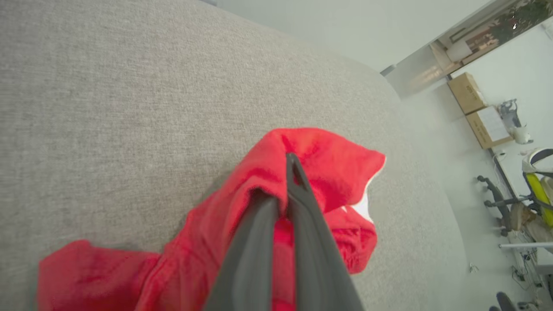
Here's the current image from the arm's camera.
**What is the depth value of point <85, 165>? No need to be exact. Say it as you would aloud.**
ten centimetres

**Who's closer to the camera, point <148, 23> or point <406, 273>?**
point <148, 23>

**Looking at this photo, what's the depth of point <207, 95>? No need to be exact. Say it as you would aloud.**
fifteen centimetres

